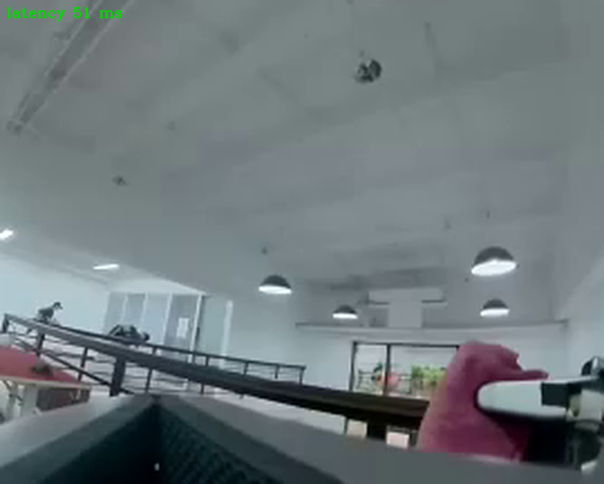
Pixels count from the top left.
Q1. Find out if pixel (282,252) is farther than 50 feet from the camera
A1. Nope

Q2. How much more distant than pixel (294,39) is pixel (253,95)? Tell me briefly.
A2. Depth difference is 1.8 feet.

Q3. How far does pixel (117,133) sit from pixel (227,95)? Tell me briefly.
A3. My estimate is 4.9 feet.

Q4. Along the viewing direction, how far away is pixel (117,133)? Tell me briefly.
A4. Depth: 11.5 feet.

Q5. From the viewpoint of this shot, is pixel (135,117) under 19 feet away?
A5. Yep

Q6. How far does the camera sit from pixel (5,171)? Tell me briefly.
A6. I'd say 9.3 feet.

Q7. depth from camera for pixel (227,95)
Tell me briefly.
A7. It's about 10.3 feet away.

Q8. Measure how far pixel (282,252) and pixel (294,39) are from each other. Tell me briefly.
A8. roughly 14.3 feet

